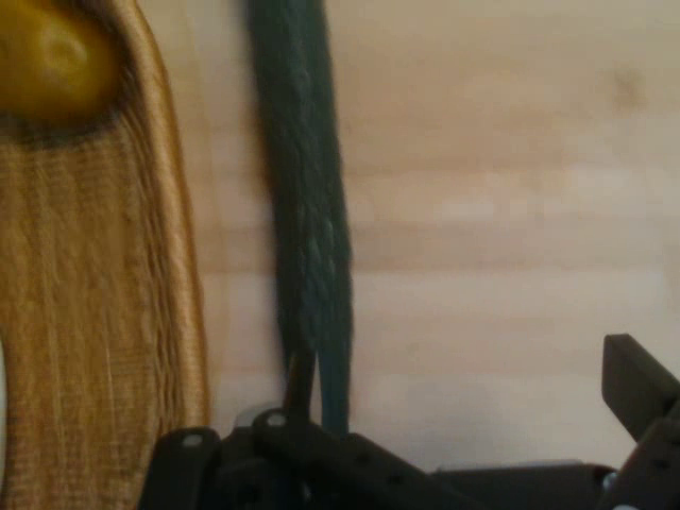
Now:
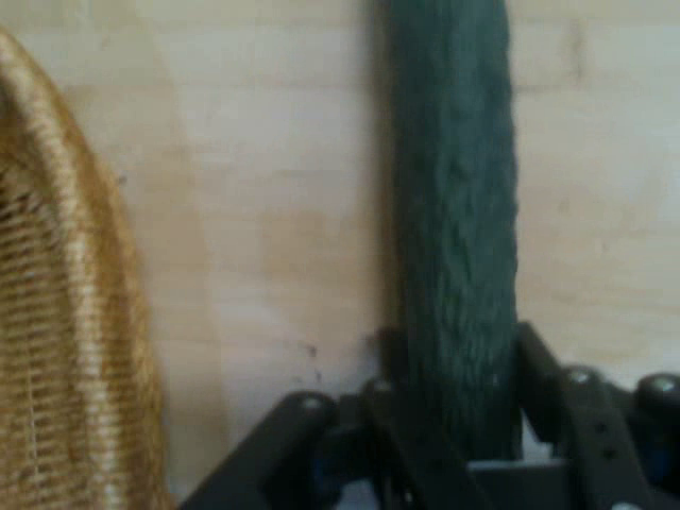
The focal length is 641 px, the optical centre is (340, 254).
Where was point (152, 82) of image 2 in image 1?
out of view
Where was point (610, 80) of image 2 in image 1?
out of view
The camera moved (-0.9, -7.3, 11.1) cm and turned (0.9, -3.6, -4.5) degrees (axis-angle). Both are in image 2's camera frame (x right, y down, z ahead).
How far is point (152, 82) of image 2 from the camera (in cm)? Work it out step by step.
Match in image 1: out of view, so can't triangulate
Depth ≈ 23.9 cm
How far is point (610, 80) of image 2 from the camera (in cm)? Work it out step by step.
Match in image 1: out of view, so can't triangulate
Depth ≈ 21.4 cm
